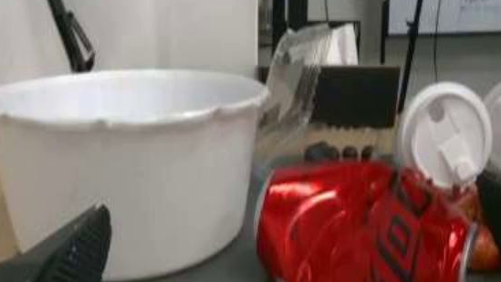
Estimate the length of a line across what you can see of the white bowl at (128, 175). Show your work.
Actual size ~ 16.9 cm
Edges: (1, 180), (249, 171)
Apparent size = sqrt((249 - 1)**2 + (180 - 171)**2) = 248 px
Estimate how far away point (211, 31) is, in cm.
73.9
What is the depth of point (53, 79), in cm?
40.9
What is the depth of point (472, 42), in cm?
277.1
